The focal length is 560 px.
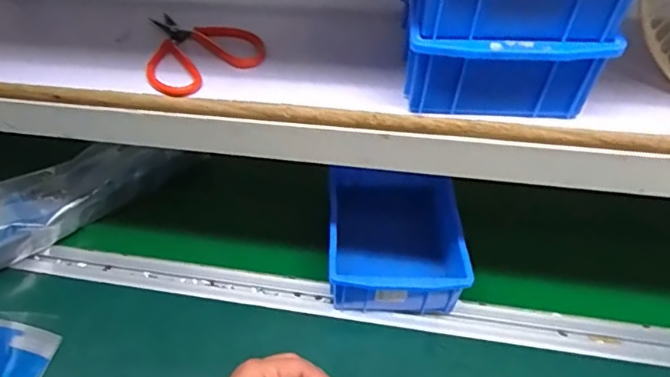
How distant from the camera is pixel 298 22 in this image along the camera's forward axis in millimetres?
546

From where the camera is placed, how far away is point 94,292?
1.892 feet

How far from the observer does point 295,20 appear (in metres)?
0.547

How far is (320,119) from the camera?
0.443 metres

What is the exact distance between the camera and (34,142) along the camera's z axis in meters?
0.784

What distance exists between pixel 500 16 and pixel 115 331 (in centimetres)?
44.4

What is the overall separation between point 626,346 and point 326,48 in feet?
1.307

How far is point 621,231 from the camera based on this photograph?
84.7 centimetres

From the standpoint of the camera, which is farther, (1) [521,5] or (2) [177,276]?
(2) [177,276]

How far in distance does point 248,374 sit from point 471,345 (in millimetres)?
231

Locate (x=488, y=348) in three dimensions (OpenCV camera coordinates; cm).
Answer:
(14.4, 15.6, 55.4)

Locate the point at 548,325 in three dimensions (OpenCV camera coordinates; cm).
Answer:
(20.8, 13.8, 58.3)

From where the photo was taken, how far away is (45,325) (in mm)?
533

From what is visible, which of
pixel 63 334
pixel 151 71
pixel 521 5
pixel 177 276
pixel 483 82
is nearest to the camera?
pixel 521 5

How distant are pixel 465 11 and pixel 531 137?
0.378 ft

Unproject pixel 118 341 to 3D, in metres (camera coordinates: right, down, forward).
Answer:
(-0.220, 0.155, 0.532)

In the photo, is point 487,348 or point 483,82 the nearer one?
point 483,82

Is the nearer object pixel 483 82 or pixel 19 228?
pixel 483 82

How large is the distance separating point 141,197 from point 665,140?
0.521 metres

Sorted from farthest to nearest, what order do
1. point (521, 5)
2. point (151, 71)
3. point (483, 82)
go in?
point (151, 71) → point (483, 82) → point (521, 5)

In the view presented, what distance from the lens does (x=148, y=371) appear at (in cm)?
51.6

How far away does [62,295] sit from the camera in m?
0.574
